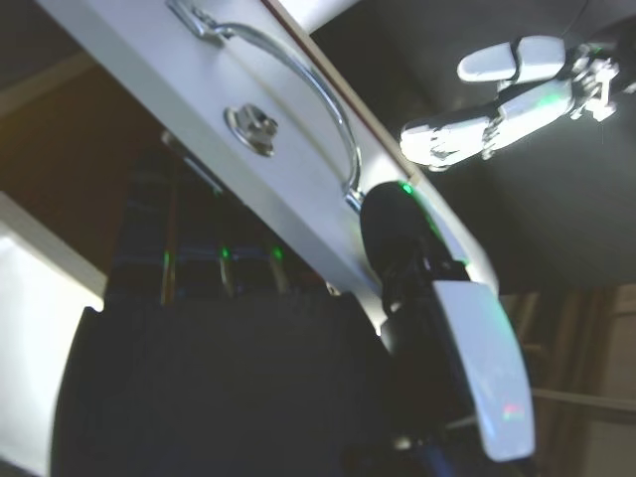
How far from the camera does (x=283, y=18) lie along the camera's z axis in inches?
11.43

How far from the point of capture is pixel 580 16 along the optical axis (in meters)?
0.52

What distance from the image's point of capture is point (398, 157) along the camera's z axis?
0.34m
